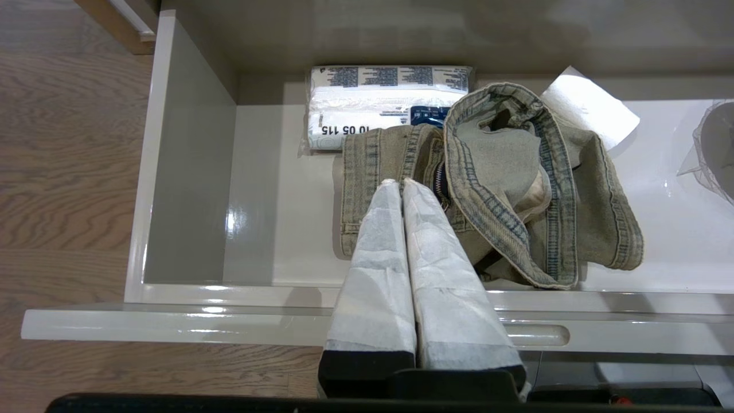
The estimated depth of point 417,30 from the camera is 35.8 centimeters.
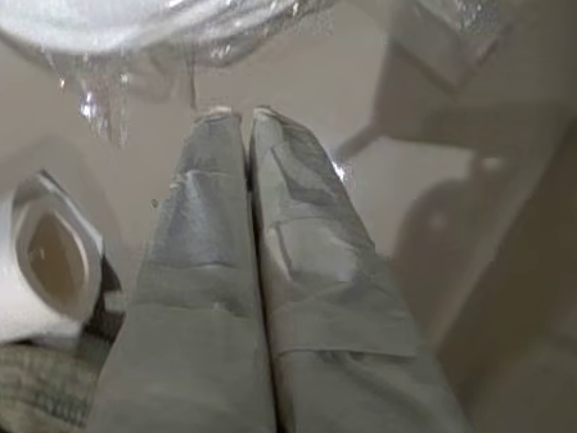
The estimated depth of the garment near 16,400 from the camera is 39.2 centimeters.
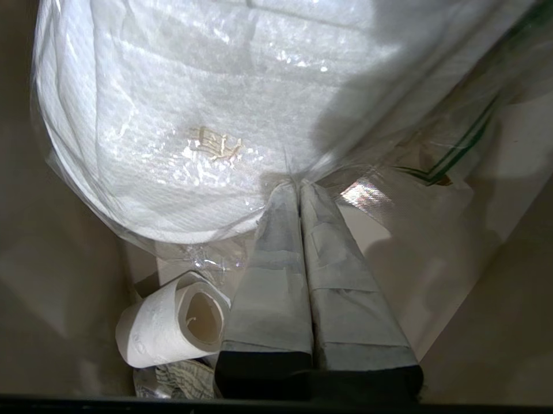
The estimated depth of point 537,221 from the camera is 19.0 centimeters.
